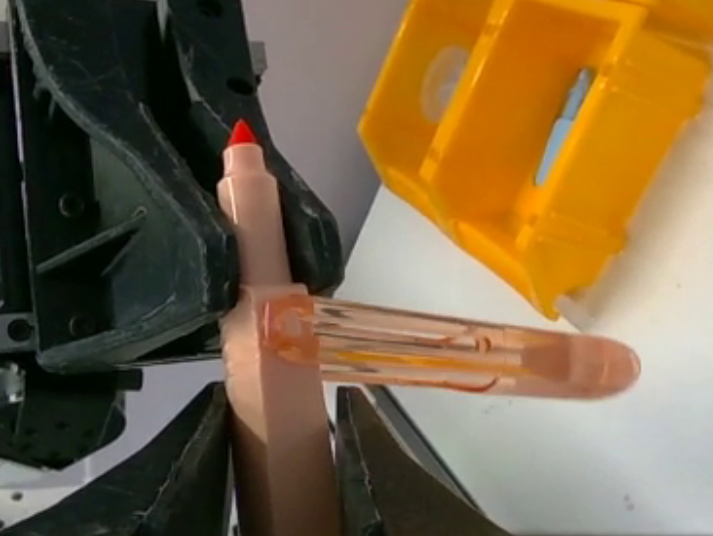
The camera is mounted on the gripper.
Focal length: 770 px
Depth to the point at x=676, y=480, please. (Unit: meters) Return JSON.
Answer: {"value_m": 0.41}
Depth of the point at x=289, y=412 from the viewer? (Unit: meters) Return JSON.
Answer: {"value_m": 0.12}
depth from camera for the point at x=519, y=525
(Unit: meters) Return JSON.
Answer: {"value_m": 0.50}
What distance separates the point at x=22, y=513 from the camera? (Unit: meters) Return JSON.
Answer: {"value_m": 0.47}
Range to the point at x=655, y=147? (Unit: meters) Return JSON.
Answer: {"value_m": 0.46}
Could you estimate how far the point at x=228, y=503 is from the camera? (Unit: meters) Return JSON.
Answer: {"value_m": 0.13}
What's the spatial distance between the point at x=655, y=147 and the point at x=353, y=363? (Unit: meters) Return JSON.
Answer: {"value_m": 0.39}
